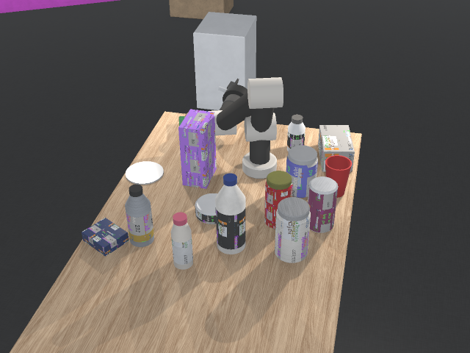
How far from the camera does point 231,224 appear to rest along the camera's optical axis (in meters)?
1.352

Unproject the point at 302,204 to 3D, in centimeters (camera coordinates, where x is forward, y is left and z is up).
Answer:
(133.0, -14.6, -5.9)

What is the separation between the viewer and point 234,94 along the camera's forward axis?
179.9 centimetres

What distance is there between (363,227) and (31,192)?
1466mm

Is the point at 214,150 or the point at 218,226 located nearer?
the point at 218,226

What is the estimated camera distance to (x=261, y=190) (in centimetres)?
159.4

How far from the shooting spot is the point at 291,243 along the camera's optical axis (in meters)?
1.337

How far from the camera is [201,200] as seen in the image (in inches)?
59.35

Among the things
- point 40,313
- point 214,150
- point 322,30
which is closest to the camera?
point 40,313

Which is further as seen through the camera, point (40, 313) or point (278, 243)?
point (278, 243)

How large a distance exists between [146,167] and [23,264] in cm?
99.7

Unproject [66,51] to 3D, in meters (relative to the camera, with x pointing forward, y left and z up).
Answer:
(3.963, 1.078, 0.796)

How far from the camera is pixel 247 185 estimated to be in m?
1.612

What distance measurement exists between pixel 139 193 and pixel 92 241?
0.563 feet

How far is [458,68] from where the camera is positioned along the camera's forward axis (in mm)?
3719

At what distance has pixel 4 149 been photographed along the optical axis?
10.014 ft

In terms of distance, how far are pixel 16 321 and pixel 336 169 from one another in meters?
1.317
